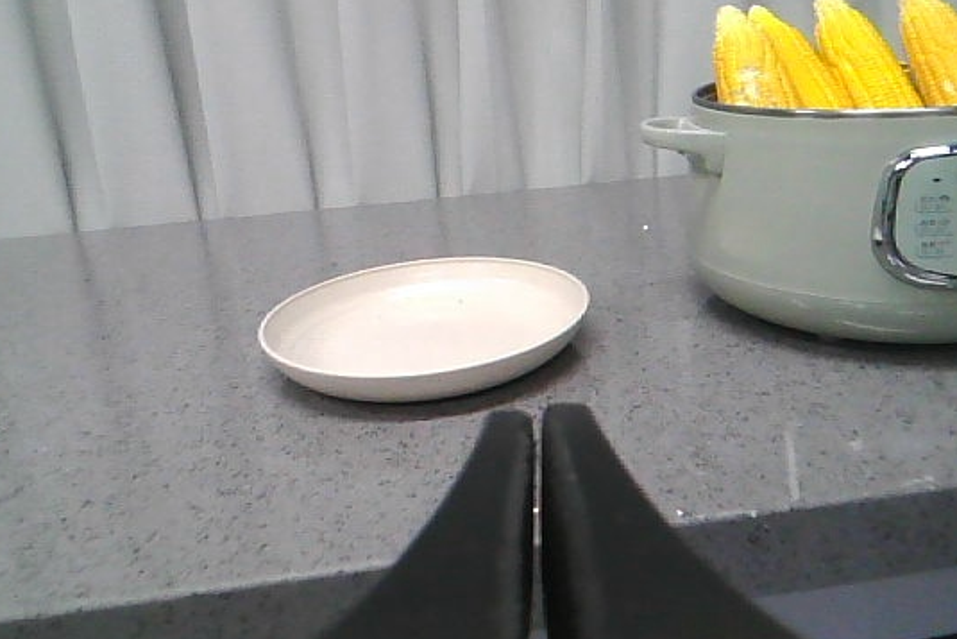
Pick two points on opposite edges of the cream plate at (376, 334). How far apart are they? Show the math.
Actual size ≈ 18.6 cm
Opposite edges: (260, 345), (586, 315)
Size in the image = √((586 − 260)² + (345 − 315)²) = 327 px
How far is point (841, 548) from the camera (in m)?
0.369
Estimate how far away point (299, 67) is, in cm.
92.5
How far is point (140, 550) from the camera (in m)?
0.370
